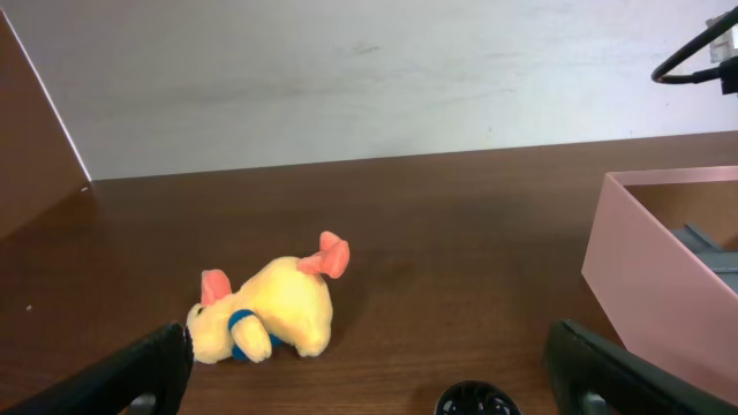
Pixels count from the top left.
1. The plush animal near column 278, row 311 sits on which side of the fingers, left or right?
left
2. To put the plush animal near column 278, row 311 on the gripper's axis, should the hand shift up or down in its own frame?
down
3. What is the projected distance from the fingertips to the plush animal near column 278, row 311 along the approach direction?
14.9cm
